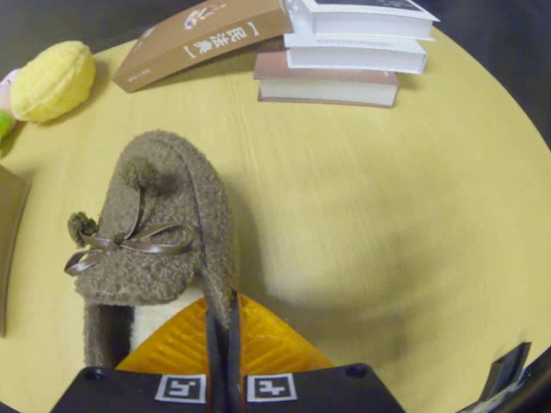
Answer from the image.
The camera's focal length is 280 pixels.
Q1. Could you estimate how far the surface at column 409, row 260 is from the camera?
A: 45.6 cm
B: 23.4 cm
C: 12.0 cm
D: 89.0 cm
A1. B: 23.4 cm

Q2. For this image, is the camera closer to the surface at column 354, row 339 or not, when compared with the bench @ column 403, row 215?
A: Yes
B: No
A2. A: Yes

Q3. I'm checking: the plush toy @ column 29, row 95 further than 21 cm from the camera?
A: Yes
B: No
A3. A: Yes

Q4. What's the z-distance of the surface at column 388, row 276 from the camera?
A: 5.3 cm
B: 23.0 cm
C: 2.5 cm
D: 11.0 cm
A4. B: 23.0 cm

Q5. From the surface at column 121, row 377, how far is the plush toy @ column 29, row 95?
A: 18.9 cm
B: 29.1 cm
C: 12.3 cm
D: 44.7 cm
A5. D: 44.7 cm

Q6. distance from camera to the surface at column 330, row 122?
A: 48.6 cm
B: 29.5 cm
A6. B: 29.5 cm

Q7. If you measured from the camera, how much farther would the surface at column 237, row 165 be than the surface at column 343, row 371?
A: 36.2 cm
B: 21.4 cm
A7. B: 21.4 cm

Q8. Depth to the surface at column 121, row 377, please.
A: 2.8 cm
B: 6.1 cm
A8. B: 6.1 cm

